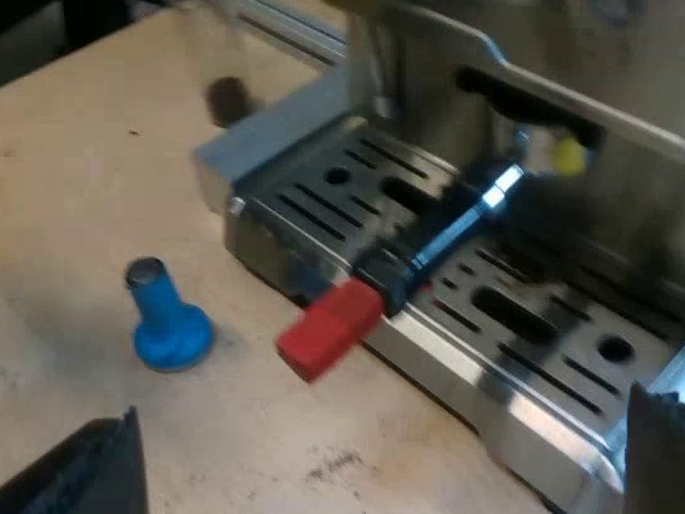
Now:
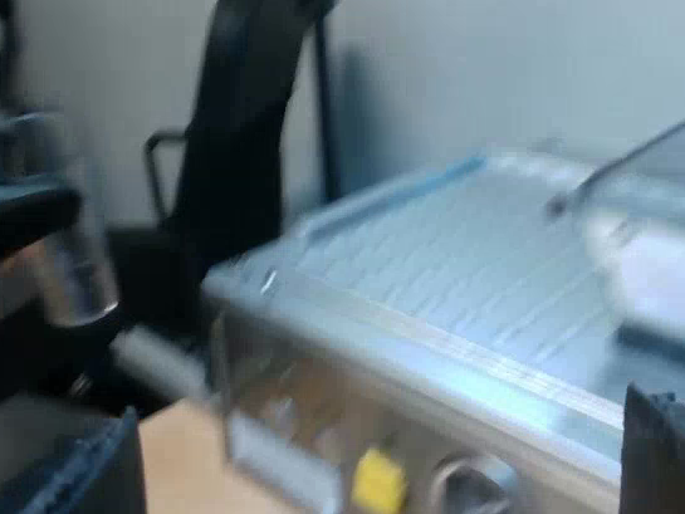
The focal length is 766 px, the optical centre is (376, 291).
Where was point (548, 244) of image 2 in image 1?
out of view
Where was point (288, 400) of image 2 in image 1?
out of view
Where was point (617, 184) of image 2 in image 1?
out of view
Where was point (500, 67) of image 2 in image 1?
out of view
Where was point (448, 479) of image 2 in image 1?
out of view
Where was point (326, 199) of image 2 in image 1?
out of view
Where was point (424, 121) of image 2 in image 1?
out of view
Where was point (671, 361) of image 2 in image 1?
out of view
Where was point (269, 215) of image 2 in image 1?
out of view
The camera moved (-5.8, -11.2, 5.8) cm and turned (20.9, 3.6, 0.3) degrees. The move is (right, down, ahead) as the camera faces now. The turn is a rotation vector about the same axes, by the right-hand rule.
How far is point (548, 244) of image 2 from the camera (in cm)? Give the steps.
Same point in image 1: out of view, so can't triangulate
Depth by eye ~ 36.1 cm
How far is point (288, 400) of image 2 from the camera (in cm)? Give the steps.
Same point in image 1: out of view, so can't triangulate
Depth by eye ~ 32.0 cm
